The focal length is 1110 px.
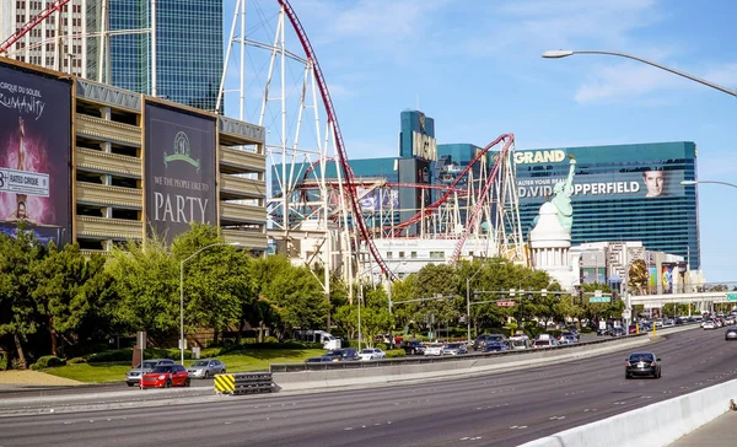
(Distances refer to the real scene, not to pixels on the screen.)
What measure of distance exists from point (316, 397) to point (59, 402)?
11601 millimetres

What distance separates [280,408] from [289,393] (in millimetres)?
12680

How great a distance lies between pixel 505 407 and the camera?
41.2 meters

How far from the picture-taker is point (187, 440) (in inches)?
1123

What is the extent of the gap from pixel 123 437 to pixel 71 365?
166ft

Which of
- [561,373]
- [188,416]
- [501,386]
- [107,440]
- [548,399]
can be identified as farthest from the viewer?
[561,373]

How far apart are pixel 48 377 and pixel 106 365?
24.9 ft

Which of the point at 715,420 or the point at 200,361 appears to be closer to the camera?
the point at 715,420

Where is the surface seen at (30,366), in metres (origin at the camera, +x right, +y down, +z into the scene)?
(-23.76, 10.05, 78.00)

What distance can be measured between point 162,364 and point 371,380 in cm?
1187

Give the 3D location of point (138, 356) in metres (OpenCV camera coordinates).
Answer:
(-15.82, 9.16, 76.31)

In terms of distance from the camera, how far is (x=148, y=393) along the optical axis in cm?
5266

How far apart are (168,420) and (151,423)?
3.69ft

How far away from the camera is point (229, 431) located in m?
31.1

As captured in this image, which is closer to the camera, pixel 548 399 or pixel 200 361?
pixel 548 399

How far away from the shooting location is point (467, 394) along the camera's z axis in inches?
1988

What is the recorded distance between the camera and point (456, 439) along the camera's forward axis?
93.5 feet

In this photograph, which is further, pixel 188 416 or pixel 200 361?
pixel 200 361

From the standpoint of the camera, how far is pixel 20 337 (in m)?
79.6

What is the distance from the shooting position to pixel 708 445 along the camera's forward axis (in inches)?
977

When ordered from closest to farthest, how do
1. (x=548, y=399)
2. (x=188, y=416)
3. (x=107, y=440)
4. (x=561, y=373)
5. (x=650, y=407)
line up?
1. (x=650, y=407)
2. (x=107, y=440)
3. (x=188, y=416)
4. (x=548, y=399)
5. (x=561, y=373)

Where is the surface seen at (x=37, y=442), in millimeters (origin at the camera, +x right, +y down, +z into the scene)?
(-8353, 5533, 28031)

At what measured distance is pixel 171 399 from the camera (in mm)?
48094
